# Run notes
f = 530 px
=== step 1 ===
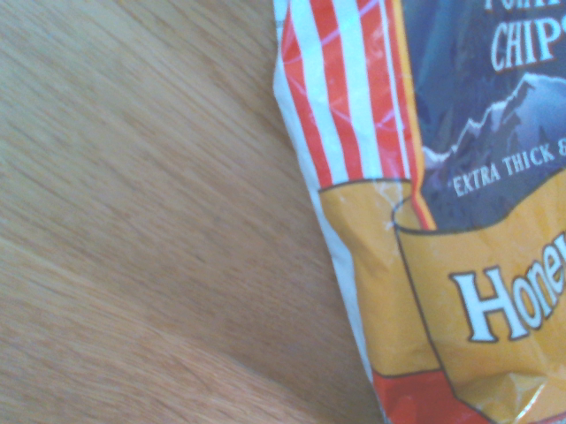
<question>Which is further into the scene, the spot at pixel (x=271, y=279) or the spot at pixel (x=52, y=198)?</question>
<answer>spot at pixel (x=271, y=279)</answer>
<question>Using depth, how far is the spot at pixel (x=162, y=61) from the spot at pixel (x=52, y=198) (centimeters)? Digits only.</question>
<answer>3.8</answer>
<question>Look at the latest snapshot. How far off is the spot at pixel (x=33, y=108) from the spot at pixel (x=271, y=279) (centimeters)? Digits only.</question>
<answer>6.7</answer>
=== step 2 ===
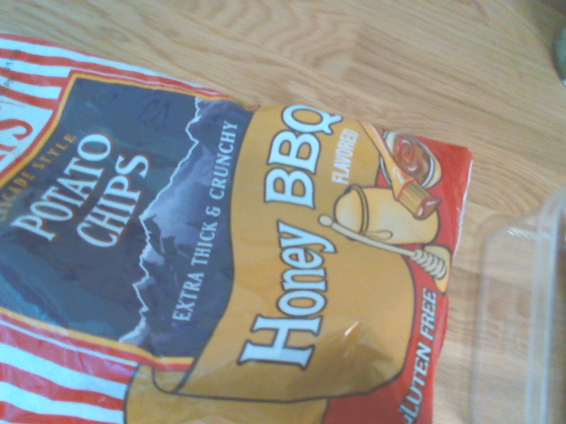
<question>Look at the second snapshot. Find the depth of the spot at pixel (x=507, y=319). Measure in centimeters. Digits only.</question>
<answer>37.2</answer>
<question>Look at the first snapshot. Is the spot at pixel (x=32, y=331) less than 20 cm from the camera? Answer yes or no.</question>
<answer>yes</answer>
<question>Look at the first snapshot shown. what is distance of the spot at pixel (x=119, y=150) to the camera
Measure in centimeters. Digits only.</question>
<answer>11.6</answer>
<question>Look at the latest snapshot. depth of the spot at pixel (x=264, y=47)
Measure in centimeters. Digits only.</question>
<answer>33.8</answer>
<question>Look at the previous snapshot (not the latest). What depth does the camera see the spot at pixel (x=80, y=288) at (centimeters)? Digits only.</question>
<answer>11.4</answer>
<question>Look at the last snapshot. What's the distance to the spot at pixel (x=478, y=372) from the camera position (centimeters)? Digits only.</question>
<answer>35.4</answer>
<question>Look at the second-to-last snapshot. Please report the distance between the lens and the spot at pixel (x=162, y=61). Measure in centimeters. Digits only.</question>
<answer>11.9</answer>
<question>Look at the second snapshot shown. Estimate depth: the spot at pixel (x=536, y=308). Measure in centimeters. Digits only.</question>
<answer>38.3</answer>
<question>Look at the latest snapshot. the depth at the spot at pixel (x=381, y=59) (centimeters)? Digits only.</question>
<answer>37.2</answer>
